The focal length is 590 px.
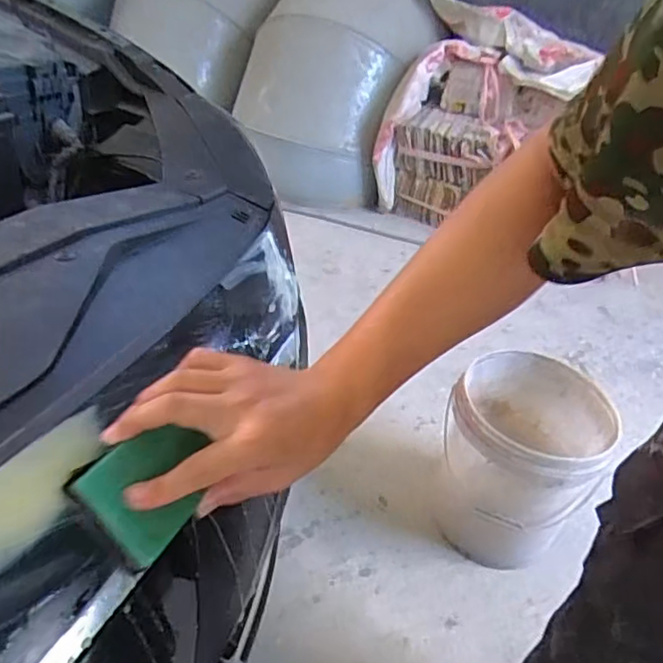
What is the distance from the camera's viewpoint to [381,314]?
1.415 ft

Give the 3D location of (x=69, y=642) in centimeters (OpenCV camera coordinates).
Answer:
(-15.1, 17.9, 35.0)

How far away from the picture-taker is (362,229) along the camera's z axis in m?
2.21

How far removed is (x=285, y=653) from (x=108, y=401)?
0.76 m

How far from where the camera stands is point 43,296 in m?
0.48

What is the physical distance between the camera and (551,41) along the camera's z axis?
224.2cm

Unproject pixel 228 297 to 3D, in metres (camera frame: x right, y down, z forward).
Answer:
(-0.098, -0.033, 0.561)

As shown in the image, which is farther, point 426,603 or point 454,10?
point 454,10

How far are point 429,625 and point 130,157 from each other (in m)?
0.93

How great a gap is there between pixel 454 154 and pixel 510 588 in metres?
1.53

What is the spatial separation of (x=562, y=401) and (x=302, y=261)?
3.067 feet

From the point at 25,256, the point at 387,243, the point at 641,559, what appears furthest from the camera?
the point at 387,243

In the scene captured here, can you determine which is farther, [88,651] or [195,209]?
[195,209]

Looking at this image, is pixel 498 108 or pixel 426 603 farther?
pixel 498 108

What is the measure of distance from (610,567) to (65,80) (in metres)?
0.98

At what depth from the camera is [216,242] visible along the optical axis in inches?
25.34

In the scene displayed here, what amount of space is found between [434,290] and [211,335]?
21.8cm

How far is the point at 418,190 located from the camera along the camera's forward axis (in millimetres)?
2257

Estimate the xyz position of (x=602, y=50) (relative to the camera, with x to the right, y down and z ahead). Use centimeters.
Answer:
(101.8, -106.0, 218.6)

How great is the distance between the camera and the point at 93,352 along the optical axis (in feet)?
1.49

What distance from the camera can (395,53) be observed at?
221.1 cm

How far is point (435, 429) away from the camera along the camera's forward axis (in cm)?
144.5

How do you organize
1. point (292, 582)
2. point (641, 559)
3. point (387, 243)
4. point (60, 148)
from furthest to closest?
point (387, 243)
point (292, 582)
point (60, 148)
point (641, 559)
